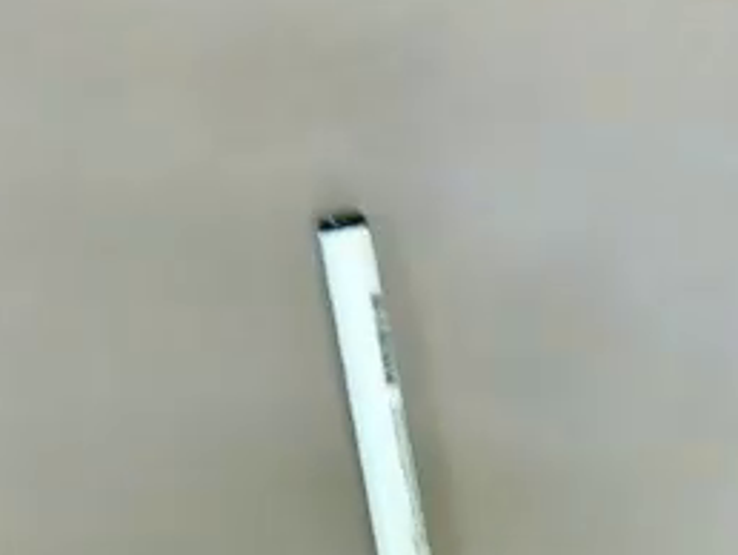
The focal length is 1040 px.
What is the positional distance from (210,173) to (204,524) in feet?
0.247

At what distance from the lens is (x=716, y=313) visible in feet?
0.701

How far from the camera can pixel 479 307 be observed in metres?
0.212

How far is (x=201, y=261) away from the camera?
210 mm

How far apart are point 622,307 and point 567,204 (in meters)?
0.024

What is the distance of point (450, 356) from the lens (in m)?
0.214

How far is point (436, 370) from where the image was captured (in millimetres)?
214

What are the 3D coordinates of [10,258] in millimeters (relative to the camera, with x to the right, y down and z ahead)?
(-75, -5, 208)

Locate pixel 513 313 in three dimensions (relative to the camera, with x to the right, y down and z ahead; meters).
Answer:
(0.030, 0.007, 0.213)

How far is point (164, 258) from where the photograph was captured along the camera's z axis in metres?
0.209

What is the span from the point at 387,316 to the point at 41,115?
0.270 ft

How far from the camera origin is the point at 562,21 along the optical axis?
20.5 cm

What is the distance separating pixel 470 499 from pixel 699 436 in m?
0.052

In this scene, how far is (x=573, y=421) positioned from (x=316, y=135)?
0.263 ft

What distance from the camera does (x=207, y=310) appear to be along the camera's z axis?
0.693ft

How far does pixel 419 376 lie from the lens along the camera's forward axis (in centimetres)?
21.4

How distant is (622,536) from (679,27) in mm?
110

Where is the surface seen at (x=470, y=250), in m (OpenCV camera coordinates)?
(0.021, -0.006, 0.211)
